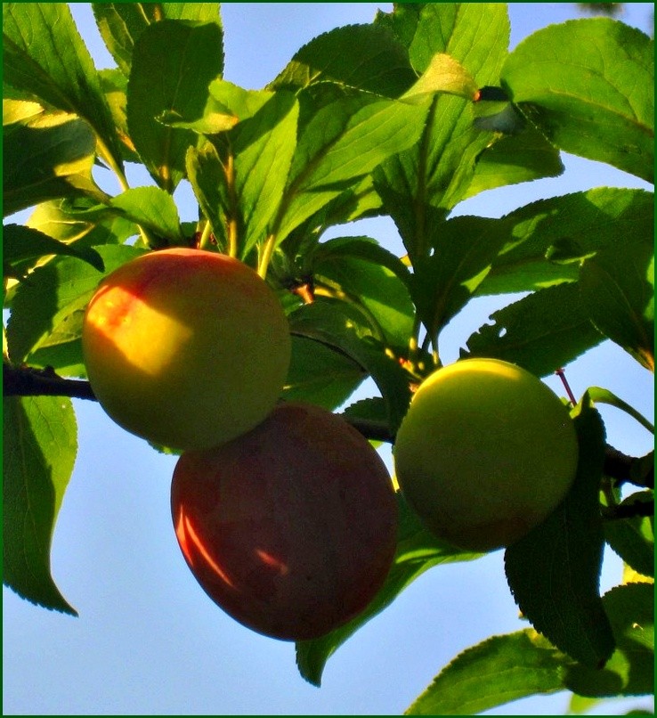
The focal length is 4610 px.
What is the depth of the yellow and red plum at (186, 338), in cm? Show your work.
Edges: (82, 350), (290, 350)
Physical size ≈ 4.0 cm
Size in pixels = 290 - 82 = 208 px
Distance from the camera = focal length × physical size / size in pixels = 4610 × 4.0 / 208 = 88.7 cm
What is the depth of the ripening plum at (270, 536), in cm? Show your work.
Edges: (284, 403), (284, 641)
Physical size ≈ 4.6 cm
Size in pixels = 641 - 403 = 238 px
Distance from the camera = focal length × physical size / size in pixels = 4610 × 4.6 / 238 = 89.1 cm
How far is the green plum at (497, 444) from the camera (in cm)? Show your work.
Edges: (482, 359), (482, 552)
Physical size ≈ 3.8 cm
Size in pixels = 552 - 359 = 193 px
Distance from the camera = focal length × physical size / size in pixels = 4610 × 3.8 / 193 = 90.8 cm
